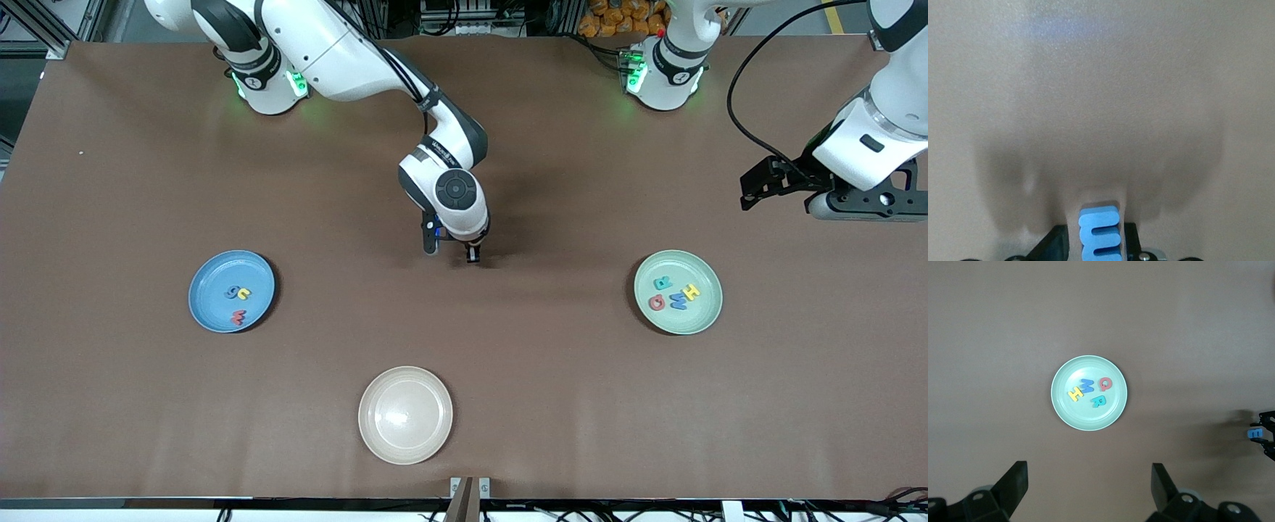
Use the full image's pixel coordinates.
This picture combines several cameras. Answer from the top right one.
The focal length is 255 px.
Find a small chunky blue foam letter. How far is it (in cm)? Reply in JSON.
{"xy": [1098, 239], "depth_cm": 14.4}
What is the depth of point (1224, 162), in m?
0.158
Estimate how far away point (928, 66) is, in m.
0.127
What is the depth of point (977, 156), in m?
0.139
